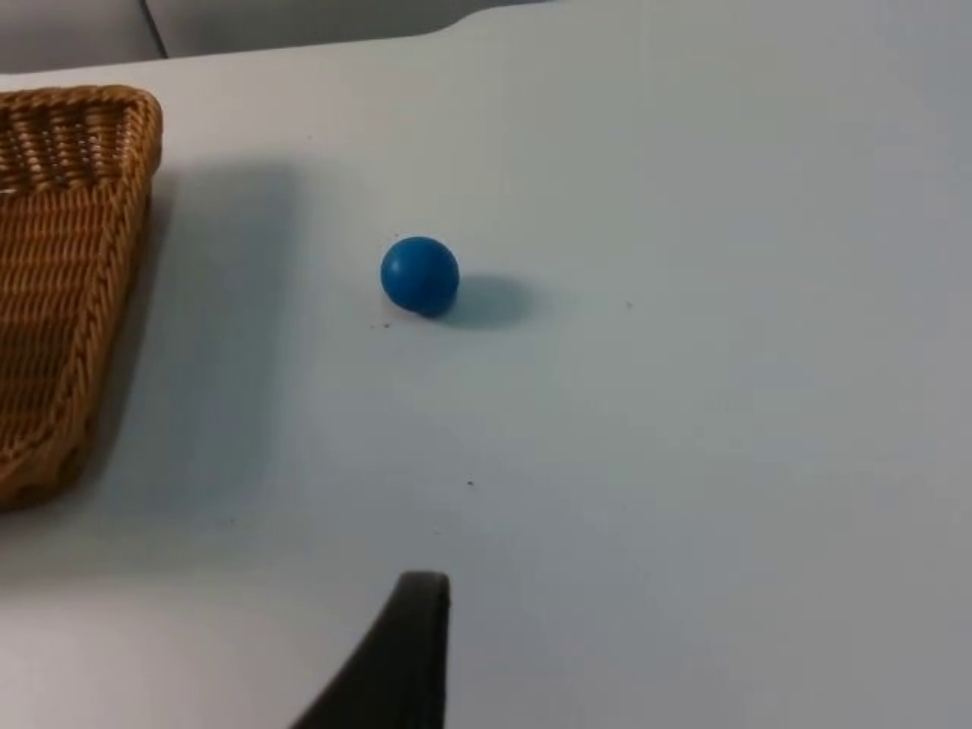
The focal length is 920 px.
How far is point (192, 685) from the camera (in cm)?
39.8
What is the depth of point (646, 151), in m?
0.604
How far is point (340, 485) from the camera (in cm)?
45.8
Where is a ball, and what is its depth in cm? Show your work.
Position in the image: (421, 277)
Edge pixels: (381, 262), (458, 287)
Apparent size = sqrt((458 - 381)^2 + (287 - 262)^2) = 81 px
True size: about 4.4 cm
Distance from the camera = focal length * true size / apparent size = 920 * 4.4 / 81 = 50.0 cm
